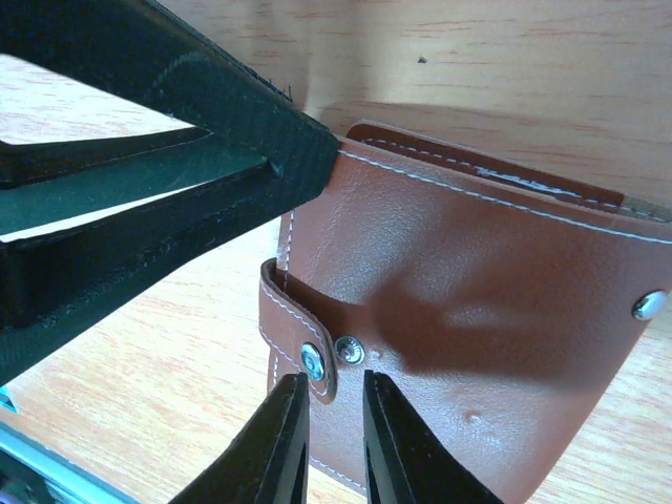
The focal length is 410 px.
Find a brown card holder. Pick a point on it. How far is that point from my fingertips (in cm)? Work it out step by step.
Where the fingertips would meet: at (335, 395), depth ~ 9.5 cm
Brown card holder: at (490, 282), depth ~ 8.3 cm
Ahead = object depth - fingertip depth = 8.3 - 9.5 = -1.2 cm
Right of the fingertips ~ 3.1 cm
Down from the fingertips ~ -2.7 cm
Distance = sqrt(ahead**2 + right**2 + down**2) = sqrt((-1.2)**2 + 3.1**2 + (-2.7)**2) = 4.3 cm
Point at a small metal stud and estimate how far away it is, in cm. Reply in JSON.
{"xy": [652, 303], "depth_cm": 7.3}
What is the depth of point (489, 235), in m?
0.080
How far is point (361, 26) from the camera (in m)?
0.087
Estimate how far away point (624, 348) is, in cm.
8.0
